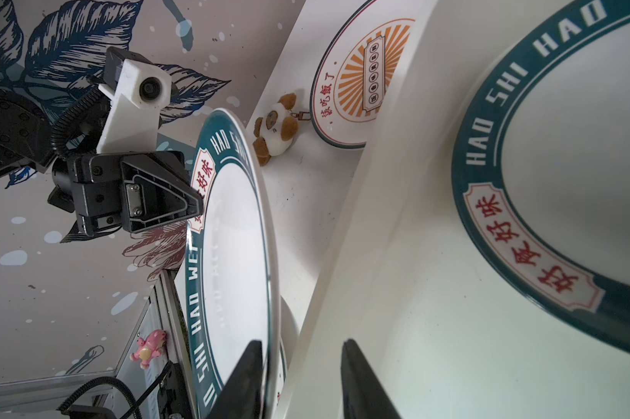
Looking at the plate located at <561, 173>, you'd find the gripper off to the left in this shot.
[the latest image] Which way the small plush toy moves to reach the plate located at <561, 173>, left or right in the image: right.
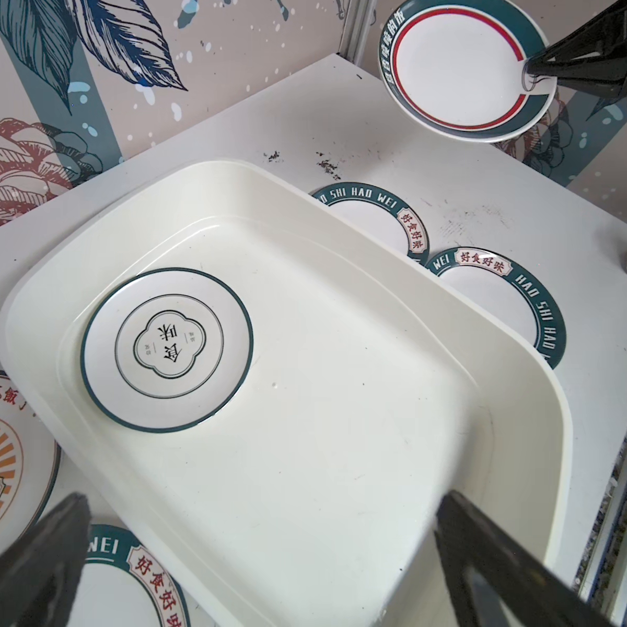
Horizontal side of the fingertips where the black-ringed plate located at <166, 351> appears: left
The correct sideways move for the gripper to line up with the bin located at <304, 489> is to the right.
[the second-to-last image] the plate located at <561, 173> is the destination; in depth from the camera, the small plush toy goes closer
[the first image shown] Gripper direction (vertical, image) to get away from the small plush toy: down.
